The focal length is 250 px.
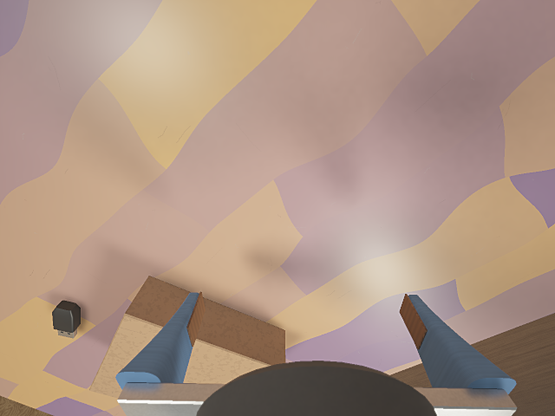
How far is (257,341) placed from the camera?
0.604 feet

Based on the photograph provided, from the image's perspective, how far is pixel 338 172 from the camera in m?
0.139

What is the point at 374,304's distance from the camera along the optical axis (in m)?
0.191

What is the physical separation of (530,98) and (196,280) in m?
0.219

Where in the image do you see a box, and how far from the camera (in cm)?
(214, 348), 16.5 cm

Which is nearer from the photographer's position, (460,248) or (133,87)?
(133,87)

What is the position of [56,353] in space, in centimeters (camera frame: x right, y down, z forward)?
(-20.3, 13.3, 22.7)

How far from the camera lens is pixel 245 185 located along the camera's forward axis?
0.470 ft

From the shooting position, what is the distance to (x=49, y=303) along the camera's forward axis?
195 mm

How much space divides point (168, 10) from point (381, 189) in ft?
0.442

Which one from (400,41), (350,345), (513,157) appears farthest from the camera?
(350,345)

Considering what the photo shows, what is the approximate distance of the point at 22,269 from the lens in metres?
0.178

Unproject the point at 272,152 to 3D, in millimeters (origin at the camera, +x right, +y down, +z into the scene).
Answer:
(-3, -30, 134)

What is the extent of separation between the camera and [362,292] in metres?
0.185

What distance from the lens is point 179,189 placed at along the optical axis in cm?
14.5

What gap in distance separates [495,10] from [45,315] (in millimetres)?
343

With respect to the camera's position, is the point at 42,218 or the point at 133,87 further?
the point at 42,218

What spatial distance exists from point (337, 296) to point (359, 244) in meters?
0.050

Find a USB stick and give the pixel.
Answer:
(67, 319)
